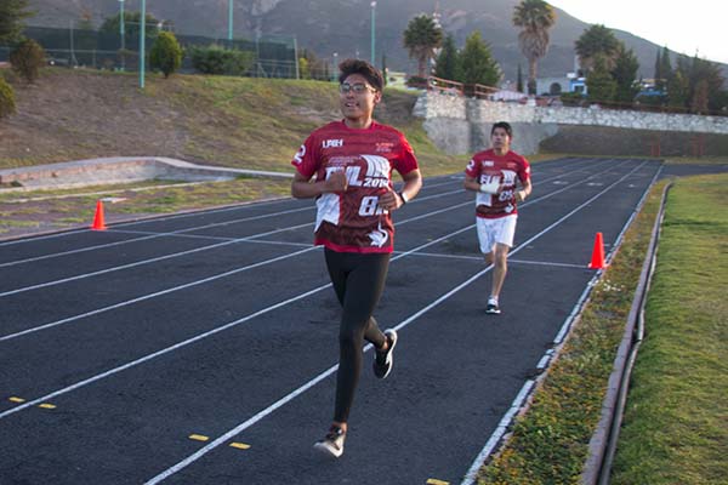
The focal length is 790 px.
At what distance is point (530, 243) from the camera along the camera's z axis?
1455 cm

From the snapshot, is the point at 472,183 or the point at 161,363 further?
the point at 472,183

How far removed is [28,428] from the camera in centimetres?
503

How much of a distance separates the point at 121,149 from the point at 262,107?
13447 millimetres

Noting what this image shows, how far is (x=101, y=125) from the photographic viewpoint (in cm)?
3341

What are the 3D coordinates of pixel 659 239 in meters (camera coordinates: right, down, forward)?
(5.39, -0.06, 14.48)

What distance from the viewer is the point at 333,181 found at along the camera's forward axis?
4.59 metres

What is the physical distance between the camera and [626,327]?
8.02 meters

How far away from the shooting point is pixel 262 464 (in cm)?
454

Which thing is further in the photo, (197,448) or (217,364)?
(217,364)

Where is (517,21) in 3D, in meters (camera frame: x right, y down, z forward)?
(15.43, -22.26, 79.81)

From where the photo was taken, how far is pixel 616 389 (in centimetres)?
602

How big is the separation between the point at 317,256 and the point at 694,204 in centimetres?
1283

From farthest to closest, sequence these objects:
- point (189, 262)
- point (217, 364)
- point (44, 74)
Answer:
point (44, 74) > point (189, 262) > point (217, 364)

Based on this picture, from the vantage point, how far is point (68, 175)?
2359 cm

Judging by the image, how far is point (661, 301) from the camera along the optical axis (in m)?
8.97

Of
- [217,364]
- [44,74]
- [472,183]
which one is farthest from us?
[44,74]

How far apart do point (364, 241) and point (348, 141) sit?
0.62 metres

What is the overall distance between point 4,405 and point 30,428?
566 mm

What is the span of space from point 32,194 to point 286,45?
33027 mm

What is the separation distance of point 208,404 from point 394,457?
5.06ft

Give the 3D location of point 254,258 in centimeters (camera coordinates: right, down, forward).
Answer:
(-167, 25, 1208)

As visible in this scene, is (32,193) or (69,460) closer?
(69,460)
